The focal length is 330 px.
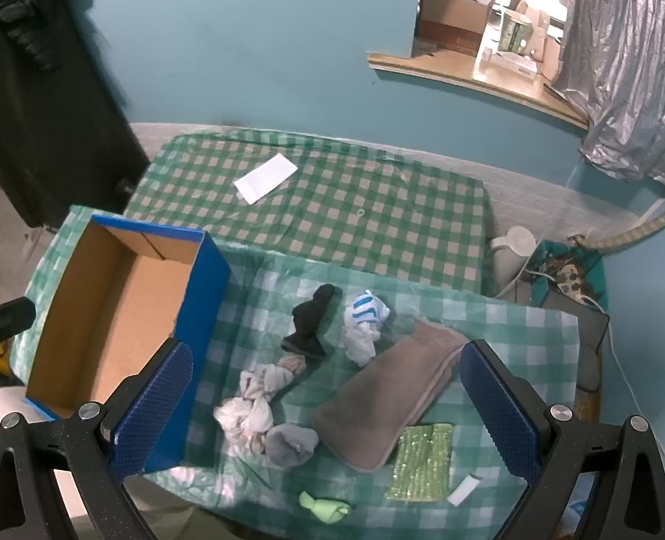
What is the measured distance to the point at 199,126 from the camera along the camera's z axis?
1.051 metres

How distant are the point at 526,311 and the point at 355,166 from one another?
70.6 centimetres

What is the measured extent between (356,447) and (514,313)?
29.6 centimetres

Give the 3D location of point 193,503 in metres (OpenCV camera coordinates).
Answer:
(-0.181, 0.315, 0.322)

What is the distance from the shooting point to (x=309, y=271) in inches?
18.58

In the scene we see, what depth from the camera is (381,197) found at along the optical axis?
3.083ft

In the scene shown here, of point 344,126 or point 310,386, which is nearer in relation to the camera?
point 310,386

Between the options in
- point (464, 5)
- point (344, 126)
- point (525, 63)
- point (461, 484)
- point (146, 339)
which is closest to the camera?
point (461, 484)

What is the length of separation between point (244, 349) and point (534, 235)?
116.8 centimetres

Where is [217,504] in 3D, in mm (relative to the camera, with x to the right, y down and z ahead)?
(-146, 308, 325)

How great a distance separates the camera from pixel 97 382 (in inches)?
15.32

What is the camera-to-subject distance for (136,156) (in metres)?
1.198

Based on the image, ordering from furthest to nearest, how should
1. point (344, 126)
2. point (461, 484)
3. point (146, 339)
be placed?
1. point (344, 126)
2. point (146, 339)
3. point (461, 484)

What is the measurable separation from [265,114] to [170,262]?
2.236 ft

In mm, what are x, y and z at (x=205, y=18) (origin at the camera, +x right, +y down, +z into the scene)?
(-343, -675, 637)

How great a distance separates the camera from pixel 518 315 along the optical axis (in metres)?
0.430

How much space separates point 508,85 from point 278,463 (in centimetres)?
90.3

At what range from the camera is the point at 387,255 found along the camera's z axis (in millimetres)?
856

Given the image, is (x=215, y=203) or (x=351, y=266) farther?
(x=215, y=203)

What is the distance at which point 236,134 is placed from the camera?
1.009 metres

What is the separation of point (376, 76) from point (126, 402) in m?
0.876

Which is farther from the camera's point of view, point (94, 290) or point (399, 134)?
point (399, 134)

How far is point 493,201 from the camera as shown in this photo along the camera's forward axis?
3.357ft
